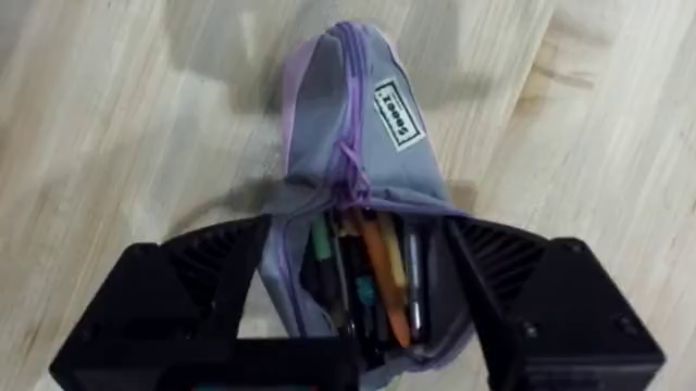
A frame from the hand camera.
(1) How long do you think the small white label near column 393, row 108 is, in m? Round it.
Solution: 0.04 meters.
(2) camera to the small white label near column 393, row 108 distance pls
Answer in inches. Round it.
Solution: 9 inches.
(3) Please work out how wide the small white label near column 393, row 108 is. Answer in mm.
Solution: 17 millimeters.
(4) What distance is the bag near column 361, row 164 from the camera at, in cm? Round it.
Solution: 22 centimeters.
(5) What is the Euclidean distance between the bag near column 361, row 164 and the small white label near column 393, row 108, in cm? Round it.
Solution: 4 centimeters.
